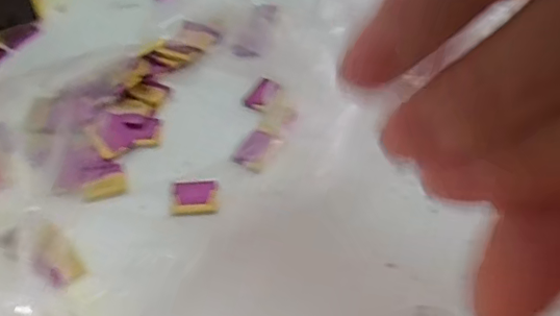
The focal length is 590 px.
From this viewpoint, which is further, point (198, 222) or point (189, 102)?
point (189, 102)

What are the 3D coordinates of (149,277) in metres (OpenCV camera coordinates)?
(-0.104, 0.095, 0.465)

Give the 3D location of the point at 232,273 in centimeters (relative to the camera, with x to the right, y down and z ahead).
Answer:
(-3.8, 9.2, 46.6)

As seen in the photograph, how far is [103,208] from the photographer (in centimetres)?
50.2

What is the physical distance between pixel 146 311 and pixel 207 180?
0.415ft

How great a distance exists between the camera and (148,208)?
1.661 feet

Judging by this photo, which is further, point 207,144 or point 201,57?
point 201,57

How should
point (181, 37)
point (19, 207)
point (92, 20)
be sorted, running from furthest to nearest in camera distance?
1. point (92, 20)
2. point (181, 37)
3. point (19, 207)

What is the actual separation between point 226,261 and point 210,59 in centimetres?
24.0

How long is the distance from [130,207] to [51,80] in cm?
16.1

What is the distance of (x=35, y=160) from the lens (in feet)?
1.781

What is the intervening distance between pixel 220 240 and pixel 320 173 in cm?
10.0

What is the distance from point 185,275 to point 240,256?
4.7cm

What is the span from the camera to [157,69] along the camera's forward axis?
60.1 centimetres

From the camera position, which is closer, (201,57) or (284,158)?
(284,158)

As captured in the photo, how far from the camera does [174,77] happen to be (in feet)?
1.974

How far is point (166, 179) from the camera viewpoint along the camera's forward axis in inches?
20.57

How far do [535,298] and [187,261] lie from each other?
0.399 m

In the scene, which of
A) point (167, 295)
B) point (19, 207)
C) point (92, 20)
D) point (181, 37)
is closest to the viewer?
point (167, 295)

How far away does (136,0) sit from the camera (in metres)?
0.690

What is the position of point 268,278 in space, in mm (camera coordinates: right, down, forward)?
(-9, 95, 462)

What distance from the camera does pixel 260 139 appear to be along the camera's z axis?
526 mm

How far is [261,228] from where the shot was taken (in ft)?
1.600
